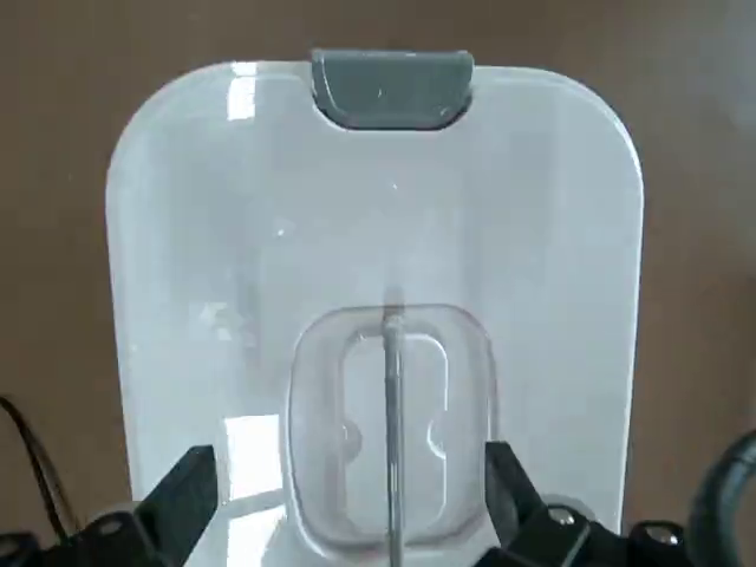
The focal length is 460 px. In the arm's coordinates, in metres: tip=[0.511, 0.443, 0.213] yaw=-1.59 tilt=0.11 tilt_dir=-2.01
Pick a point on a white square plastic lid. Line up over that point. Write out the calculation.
White square plastic lid: pixel (266, 223)
Going straight down, the gripper lands at: (349, 388)
Error right in the image ≈ -0.033 m
Error up in the image ≈ 0.073 m
Image right, in the arm's axes = (cos(yaw), sin(yaw)) = (cos(-1.59), sin(-1.59)) = (-0.019, -1.000)
Image up, in the arm's axes = (-sin(yaw), cos(yaw)) = (1.000, -0.019)
Move = error right × image right + error up × image up = -0.033 × (-0.019, -1.000) + 0.073 × (1.000, -0.019) = (0.074, 0.032) m
Goal = tip + move = (0.511, 0.443) + (0.074, 0.032) = (0.585, 0.475) m
Length of the move = √(0.074² + 0.032²) = 0.081 m
Lined up before moving (within 0.02 m)? 0.081 ≥ 0.02, so no
